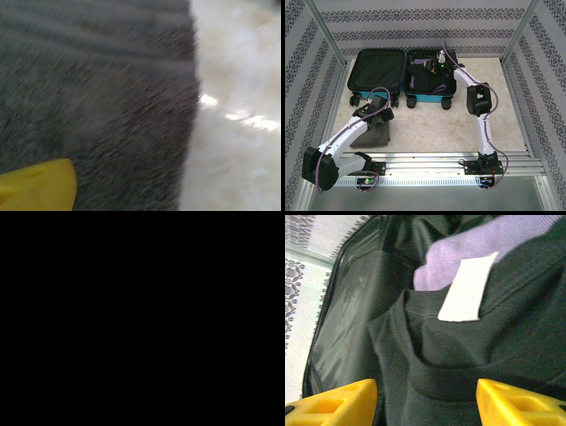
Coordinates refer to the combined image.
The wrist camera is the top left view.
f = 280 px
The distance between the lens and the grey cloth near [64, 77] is 6.6 inches.
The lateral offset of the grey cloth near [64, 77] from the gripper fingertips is 2.8 inches left.
